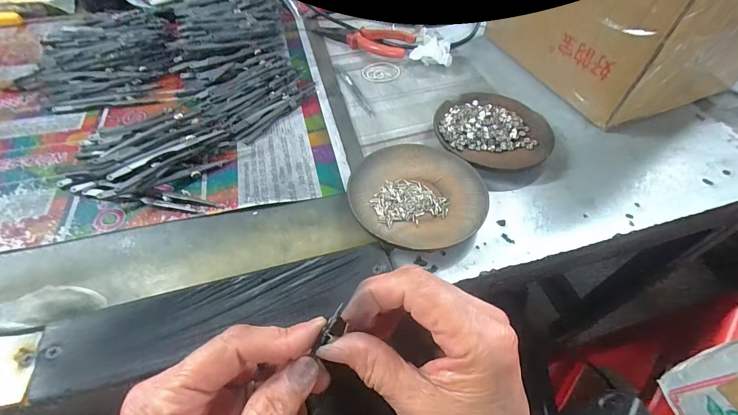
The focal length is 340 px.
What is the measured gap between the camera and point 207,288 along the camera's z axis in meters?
0.236

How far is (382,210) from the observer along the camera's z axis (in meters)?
0.287

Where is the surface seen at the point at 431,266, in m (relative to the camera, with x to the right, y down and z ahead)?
(0.048, 0.046, 0.266)

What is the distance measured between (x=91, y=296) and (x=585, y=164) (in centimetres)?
43.2

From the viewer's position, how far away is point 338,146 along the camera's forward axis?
341 mm

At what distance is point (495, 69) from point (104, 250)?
46.1 centimetres

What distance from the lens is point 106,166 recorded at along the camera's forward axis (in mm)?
294

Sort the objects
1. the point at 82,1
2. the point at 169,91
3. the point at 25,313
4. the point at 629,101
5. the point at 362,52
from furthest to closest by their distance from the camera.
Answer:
the point at 82,1 > the point at 362,52 > the point at 169,91 > the point at 629,101 > the point at 25,313

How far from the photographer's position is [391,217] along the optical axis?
0.284m

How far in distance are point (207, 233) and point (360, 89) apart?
0.784 ft

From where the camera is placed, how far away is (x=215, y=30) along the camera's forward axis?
38.7cm

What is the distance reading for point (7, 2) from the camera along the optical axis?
472 mm

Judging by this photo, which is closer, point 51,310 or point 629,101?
point 51,310

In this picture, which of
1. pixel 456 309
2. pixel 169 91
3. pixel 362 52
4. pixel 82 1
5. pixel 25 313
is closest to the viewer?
pixel 456 309

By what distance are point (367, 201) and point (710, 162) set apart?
0.354 metres

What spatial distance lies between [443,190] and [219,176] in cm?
20.4

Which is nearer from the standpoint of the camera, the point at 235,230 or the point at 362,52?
the point at 235,230

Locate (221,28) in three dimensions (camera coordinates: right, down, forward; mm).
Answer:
(-166, -202, 388)

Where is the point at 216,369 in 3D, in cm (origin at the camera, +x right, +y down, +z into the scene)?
(-6.5, 6.9, 14.6)

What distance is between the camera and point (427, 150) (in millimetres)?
332

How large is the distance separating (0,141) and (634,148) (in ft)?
2.092

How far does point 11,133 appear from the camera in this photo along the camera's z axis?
343mm
